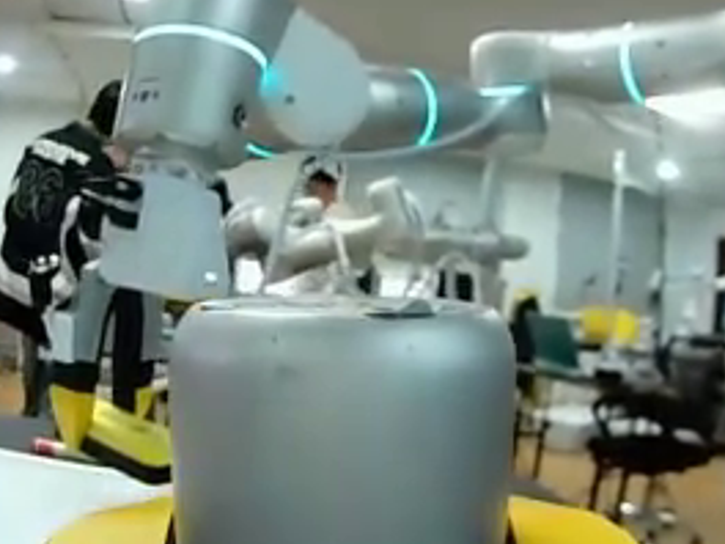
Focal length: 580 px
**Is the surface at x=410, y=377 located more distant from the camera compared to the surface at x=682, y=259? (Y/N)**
N

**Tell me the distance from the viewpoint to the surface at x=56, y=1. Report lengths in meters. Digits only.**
3.11

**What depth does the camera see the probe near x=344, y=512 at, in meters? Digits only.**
0.07

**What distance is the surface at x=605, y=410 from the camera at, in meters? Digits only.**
2.66

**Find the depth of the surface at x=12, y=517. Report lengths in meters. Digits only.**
0.35

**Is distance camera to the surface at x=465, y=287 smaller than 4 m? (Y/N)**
Y

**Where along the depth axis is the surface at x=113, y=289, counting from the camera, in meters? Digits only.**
0.37

